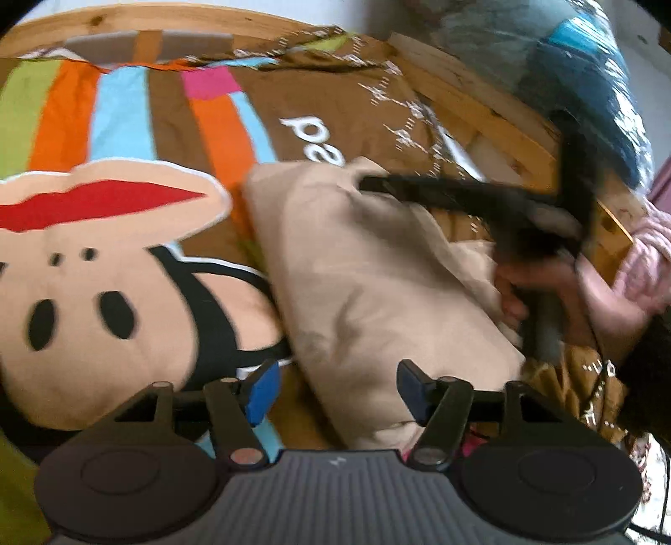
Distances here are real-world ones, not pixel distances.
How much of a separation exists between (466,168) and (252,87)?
41.7cm

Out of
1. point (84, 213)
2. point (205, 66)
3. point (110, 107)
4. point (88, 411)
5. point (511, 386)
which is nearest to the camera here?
point (511, 386)

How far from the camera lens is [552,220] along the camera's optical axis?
0.164 m

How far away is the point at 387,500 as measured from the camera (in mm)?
46

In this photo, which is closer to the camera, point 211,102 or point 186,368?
point 186,368

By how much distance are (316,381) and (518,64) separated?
2.010 feet

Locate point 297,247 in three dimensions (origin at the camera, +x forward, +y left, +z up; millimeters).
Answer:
(246, 34, 33)

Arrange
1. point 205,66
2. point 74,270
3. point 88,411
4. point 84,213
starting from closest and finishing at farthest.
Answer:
1. point 88,411
2. point 74,270
3. point 84,213
4. point 205,66

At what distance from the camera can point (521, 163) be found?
1.641 ft

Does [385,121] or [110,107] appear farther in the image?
[385,121]

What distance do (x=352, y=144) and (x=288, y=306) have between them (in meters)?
0.335

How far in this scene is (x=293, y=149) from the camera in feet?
1.353

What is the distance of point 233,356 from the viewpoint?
0.219 metres

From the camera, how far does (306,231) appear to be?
0.829ft

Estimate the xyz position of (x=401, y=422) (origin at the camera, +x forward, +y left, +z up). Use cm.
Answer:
(17.7, -3.8, -8.2)

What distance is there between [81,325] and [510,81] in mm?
716

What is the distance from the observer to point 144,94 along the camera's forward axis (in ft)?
1.083

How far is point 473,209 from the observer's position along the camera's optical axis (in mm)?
186

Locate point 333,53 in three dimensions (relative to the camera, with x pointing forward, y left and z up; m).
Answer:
(0.461, 0.012, 0.444)

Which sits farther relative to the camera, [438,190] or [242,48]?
[242,48]

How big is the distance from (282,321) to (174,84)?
1.427ft

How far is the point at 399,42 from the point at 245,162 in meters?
0.606

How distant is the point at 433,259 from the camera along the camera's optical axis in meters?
0.257
